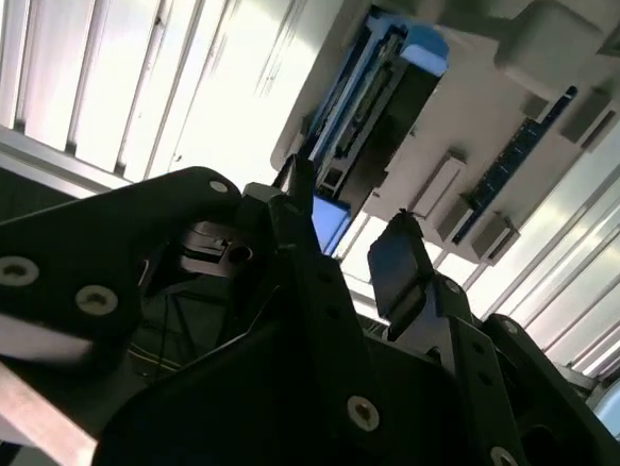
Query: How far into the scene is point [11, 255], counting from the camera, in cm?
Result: 6.4 centimetres
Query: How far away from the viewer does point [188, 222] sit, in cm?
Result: 9.4 centimetres
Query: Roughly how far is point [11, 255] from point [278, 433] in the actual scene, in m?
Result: 0.049 metres
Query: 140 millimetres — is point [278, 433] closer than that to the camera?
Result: Yes
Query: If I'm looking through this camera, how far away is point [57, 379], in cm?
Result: 6.1 centimetres
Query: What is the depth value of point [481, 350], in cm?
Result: 9.1 centimetres
